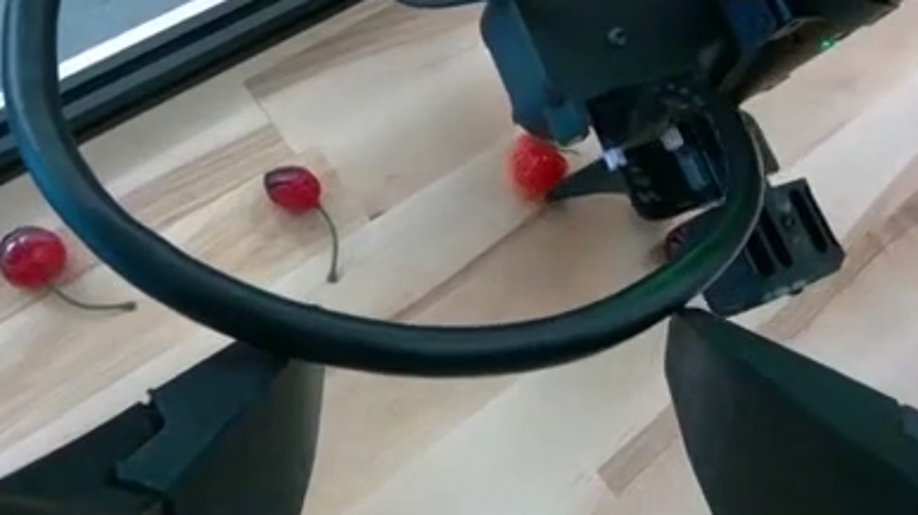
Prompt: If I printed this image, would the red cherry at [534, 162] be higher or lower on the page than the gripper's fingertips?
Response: The red cherry at [534, 162] is higher in the image.

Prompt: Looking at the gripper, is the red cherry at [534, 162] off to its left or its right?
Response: It's right for the red cherry at [534, 162].

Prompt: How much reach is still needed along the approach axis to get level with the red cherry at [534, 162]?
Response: Around 0.222 meters forward.

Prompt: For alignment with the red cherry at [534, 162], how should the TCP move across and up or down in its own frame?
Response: The gripper should go 0.035 meters right and 0.041 meters down.

